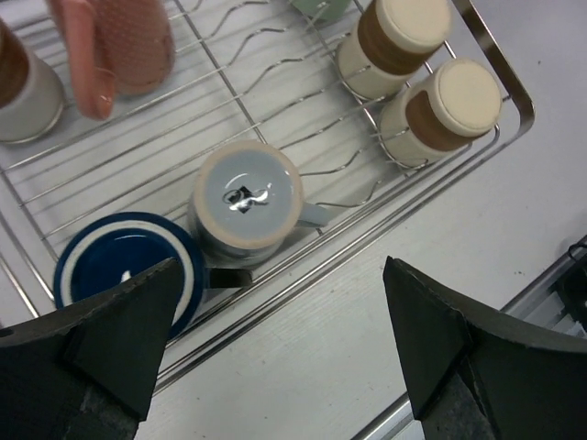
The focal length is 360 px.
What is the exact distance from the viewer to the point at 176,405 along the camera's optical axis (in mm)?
299

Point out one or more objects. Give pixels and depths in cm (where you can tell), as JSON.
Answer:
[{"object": "salmon pink cup", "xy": [132, 41], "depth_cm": 24.1}, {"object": "navy cup", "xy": [129, 270]}, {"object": "grey-white cup", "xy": [248, 196], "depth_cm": 22.1}]

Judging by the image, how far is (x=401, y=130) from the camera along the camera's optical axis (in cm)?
31.9

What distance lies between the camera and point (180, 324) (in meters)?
0.208

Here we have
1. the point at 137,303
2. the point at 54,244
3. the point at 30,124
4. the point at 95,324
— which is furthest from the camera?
the point at 54,244

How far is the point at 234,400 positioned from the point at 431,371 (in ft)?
0.842

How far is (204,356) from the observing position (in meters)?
0.310

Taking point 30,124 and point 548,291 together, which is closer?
point 30,124

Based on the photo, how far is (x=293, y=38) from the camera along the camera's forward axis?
0.370 metres

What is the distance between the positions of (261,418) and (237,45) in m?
0.354

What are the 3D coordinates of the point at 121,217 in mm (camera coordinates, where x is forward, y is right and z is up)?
(205, -103, 3)

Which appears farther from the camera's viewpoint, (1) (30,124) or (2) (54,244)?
(2) (54,244)

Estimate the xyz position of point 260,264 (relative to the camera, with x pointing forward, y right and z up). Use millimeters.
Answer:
(330, -35, -38)

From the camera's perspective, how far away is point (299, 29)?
0.372 m

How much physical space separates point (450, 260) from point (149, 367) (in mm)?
341

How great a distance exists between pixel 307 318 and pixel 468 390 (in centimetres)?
26.1

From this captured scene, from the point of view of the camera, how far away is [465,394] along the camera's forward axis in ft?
0.277

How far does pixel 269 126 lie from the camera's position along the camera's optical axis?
0.352m
